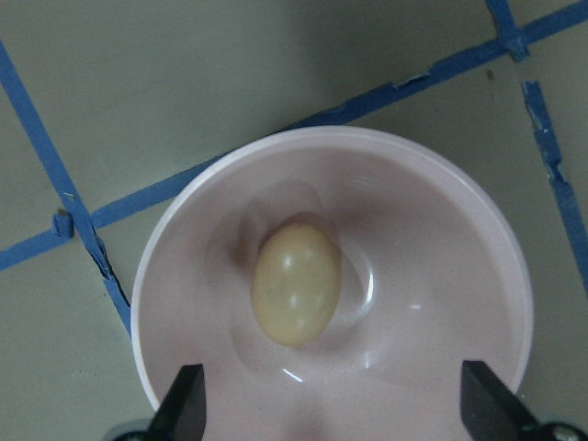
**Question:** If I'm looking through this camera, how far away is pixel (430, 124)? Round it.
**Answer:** ~22 cm

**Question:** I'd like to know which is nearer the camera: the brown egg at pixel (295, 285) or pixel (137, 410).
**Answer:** The brown egg at pixel (295, 285)

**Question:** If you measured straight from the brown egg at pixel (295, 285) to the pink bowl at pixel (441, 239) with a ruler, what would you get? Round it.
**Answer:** ~7 cm

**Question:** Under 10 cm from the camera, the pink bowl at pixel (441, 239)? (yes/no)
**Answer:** No

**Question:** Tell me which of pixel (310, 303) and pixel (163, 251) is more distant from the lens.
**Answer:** Pixel (310, 303)

